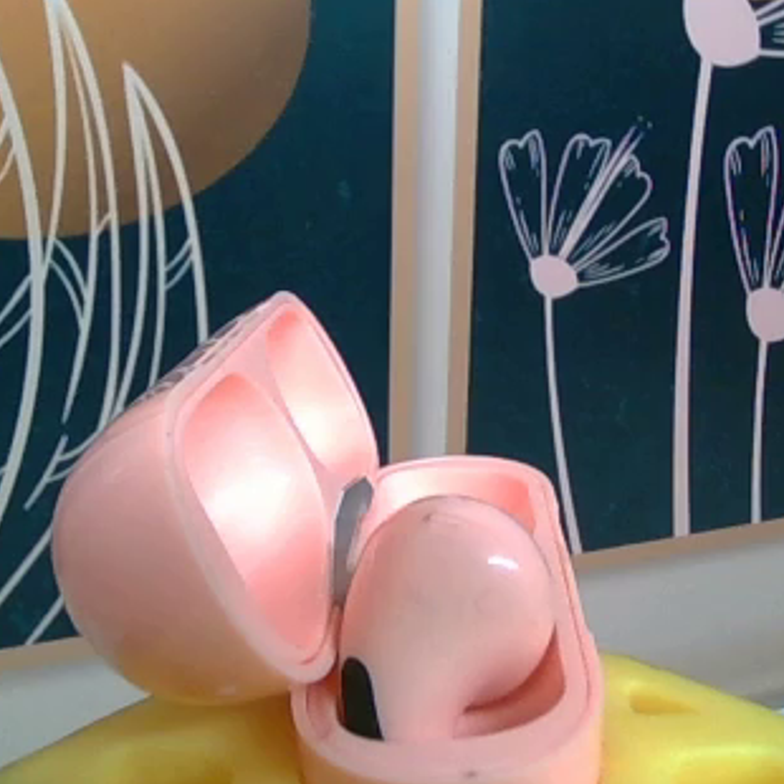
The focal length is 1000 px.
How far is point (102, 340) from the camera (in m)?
0.45
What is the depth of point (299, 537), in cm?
7.6
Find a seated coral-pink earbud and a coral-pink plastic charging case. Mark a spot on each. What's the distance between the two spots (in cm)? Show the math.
Seated coral-pink earbud: at (451, 603), depth ≈ 6.6 cm
Coral-pink plastic charging case: at (198, 509), depth ≈ 5.9 cm
Gap across the image ≈ 1.7 cm
Depth gap = 6.6 − 5.9 = 0.7 cm
Total distance = √(gap across the image² + depth gap²) = √(1.7² + 0.7²) = 1.8 cm
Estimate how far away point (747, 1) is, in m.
0.53
